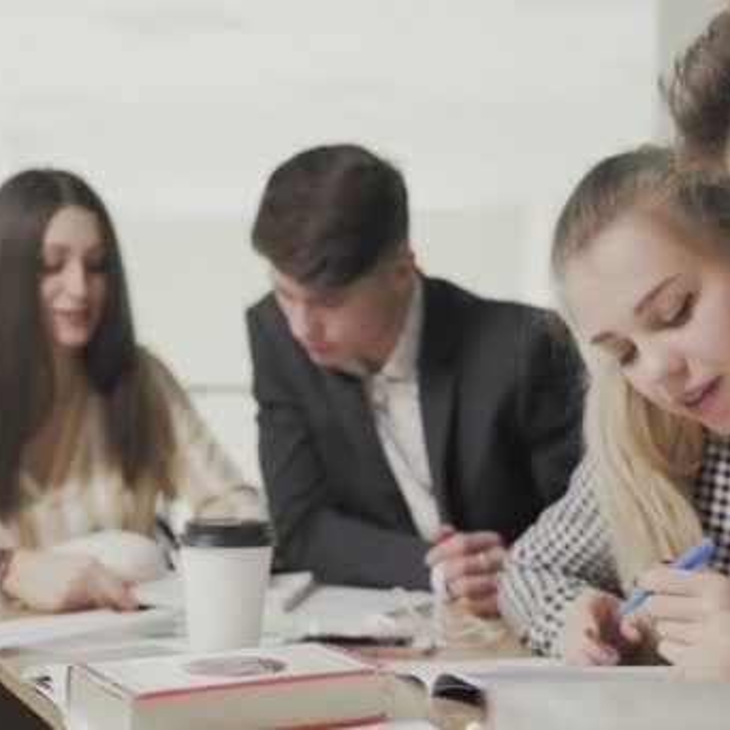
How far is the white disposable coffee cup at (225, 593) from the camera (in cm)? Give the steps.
Edge pixels: (225, 518), (225, 650)
Real size ≈ 12.9 cm
Size in the image = 650 − 518 = 132 px
Focal length ≈ 1360 px
Depth = focal length × real size ÷ size in the image = 1360 × 12.9 ÷ 132 = 132.9 cm
